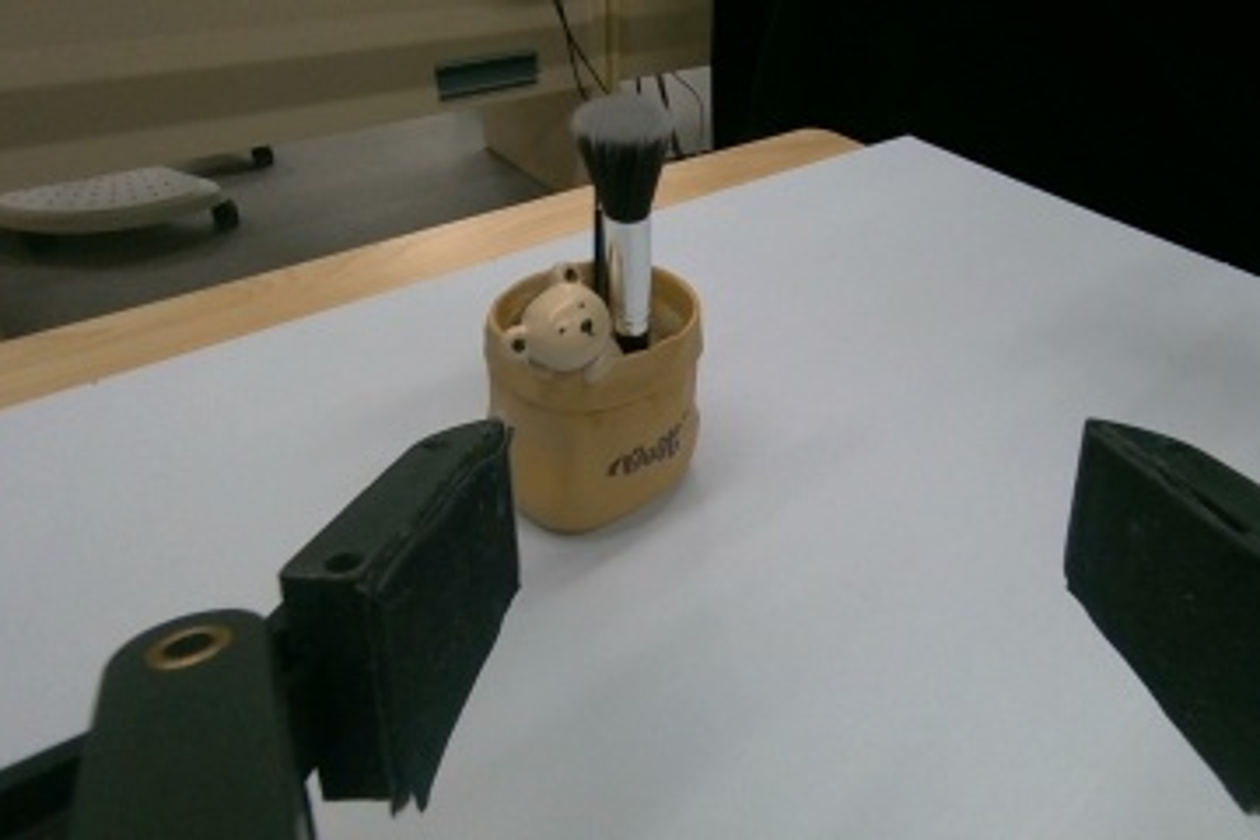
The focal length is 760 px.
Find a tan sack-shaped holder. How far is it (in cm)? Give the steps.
Pixel: (603, 428)
Edge pixels: (490, 406), (693, 394)
Apparent size = √((693 - 490)² + (406 - 394)²) = 203 px
Physical size ≈ 7.4 cm
Distance from the camera = focal length · physical size / apparent size = 760 · 7.4 / 203 = 27.7 cm
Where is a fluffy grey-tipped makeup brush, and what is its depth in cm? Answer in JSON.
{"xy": [621, 124], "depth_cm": 19.8}
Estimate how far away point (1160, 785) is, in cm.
23.1
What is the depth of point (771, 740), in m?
0.235
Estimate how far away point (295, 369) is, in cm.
35.8
